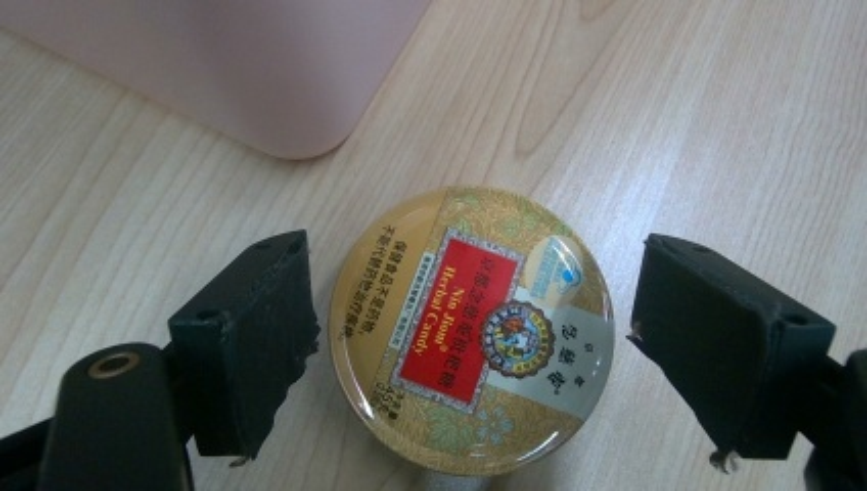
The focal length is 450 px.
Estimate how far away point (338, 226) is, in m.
0.136
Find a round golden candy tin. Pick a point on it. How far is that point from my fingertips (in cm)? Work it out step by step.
Where the fingertips would meet: pixel (471, 275), depth ≈ 11.4 cm
Round golden candy tin: pixel (471, 322), depth ≈ 10.6 cm
Ahead = object depth - fingertip depth = 10.6 - 11.4 = -0.8 cm
Right of the fingertips ≈ -0.1 cm
Down from the fingertips ≈ 1.1 cm
Total distance = sqrt(ahead^2 + right^2 + down^2) = sqrt((-0.8)^2 + (-0.1)^2 + 1.1^2) = 1.4 cm
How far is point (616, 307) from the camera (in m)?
0.132
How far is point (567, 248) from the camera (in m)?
0.110
